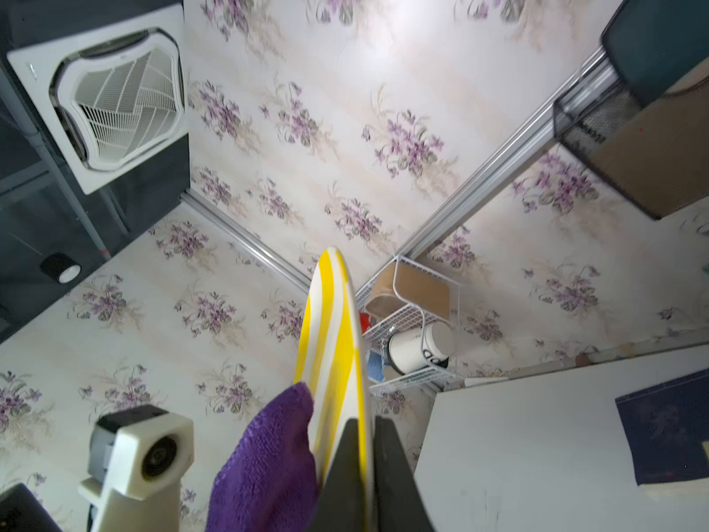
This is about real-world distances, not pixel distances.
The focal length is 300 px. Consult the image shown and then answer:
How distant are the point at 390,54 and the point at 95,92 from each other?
2.05 metres

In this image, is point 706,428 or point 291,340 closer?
point 706,428

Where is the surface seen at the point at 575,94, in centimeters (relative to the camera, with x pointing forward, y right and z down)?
(31.2, 23.8, -17.2)

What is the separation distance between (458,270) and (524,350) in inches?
9.54

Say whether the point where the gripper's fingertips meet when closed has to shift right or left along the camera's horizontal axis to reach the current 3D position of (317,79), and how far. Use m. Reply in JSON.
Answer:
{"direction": "left", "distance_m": 0.065}

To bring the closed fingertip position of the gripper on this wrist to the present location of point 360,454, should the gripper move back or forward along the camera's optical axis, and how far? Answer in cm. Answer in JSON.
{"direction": "back", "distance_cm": 1.9}

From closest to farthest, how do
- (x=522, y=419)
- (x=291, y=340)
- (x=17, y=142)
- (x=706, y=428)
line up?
(x=706, y=428) < (x=522, y=419) < (x=291, y=340) < (x=17, y=142)

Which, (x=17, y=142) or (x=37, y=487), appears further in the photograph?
(x=17, y=142)

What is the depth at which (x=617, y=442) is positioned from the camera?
0.43 m

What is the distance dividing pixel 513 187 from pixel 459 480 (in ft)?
1.93

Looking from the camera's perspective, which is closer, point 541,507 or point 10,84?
point 541,507

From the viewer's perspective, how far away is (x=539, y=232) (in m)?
0.48

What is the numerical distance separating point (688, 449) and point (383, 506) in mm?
522

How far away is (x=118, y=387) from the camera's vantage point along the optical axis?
0.67m

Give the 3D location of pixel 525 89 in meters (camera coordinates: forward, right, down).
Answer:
(0.373, 0.219, -0.210)

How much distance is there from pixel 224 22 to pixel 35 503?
60.2 centimetres

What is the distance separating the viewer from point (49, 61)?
4.721 feet

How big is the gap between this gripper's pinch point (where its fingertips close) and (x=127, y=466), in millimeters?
140

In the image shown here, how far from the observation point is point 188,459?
0.590 feet

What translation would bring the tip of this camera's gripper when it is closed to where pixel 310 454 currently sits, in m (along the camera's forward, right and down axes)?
(0.059, -0.026, 0.040)

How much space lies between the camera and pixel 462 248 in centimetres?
58.2

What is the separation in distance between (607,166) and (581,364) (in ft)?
1.43

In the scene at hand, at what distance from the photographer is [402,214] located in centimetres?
59.8

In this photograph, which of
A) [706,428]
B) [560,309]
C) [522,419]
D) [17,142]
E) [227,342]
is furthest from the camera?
[17,142]

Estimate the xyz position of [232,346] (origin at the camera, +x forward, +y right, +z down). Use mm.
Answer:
(792, -318, 198)

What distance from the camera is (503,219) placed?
19.79 inches

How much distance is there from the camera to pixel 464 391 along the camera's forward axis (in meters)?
0.82
